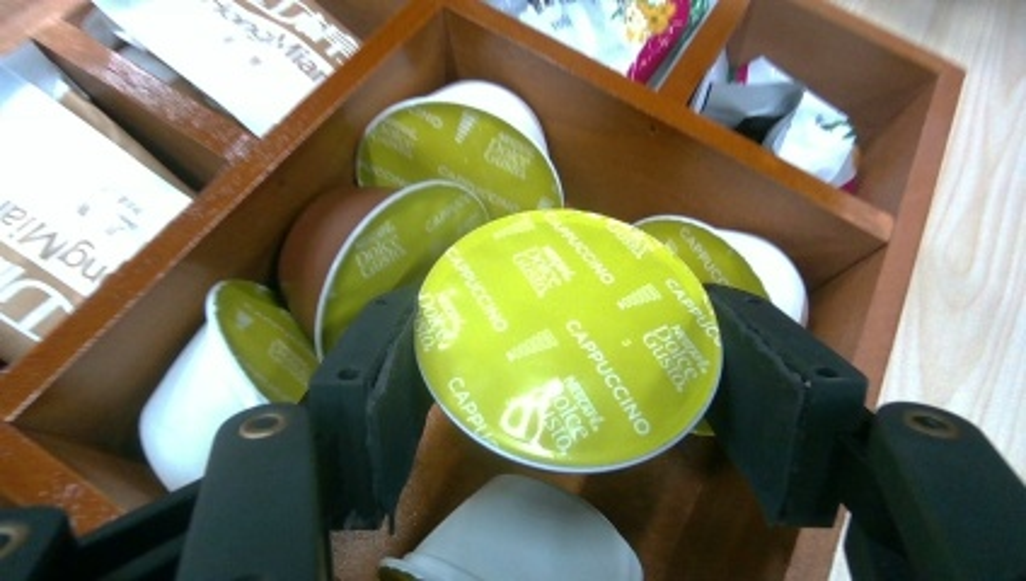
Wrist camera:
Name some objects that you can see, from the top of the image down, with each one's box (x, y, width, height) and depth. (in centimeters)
1. wooden compartment box: [0, 0, 963, 579], 13.6 cm
2. white paper packet: [94, 0, 264, 136], 12.6 cm
3. white paper packet: [0, 65, 191, 298], 11.2 cm

